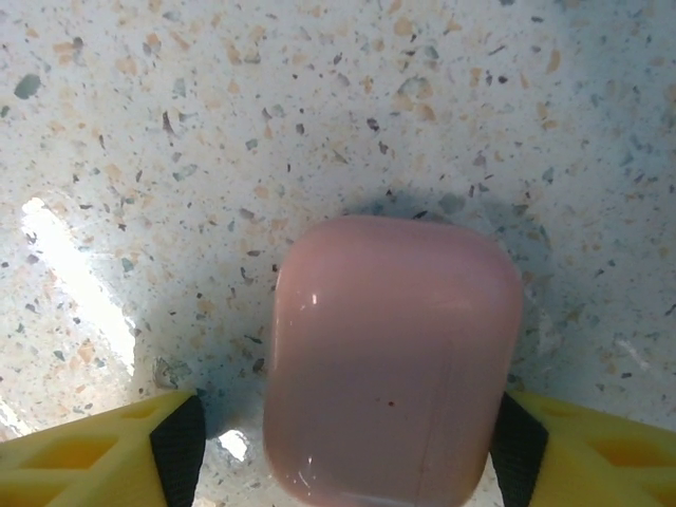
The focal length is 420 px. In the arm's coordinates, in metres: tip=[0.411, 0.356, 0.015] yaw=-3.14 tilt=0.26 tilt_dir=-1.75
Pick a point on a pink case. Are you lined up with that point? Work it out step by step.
Pink case: pixel (397, 312)
Going straight down, the gripper lands at: (345, 411)
Offset right in the picture ≈ 0.007 m
Offset up in the picture ≈ 0.030 m
Picture right, in the arm's axes = (cos(yaw), sin(yaw)) = (cos(-3.14), sin(-3.14)) = (-1.000, -0.002)
Picture up, in the arm's axes = (-sin(yaw), cos(yaw)) = (0.002, -1.000)
Move = offset right × picture right + offset up × picture up = 0.007 × (-1.000, -0.002) + 0.030 × (0.002, -1.000) = (-0.007, -0.030) m
New position = tip + move = (0.411, 0.356) + (-0.007, -0.030) = (0.404, 0.326) m
Distance to move = √((-0.007)² + (-0.030)²) = 0.031 m
Lined up (within 0.02 m)? 0.031 ≥ 0.02, so no
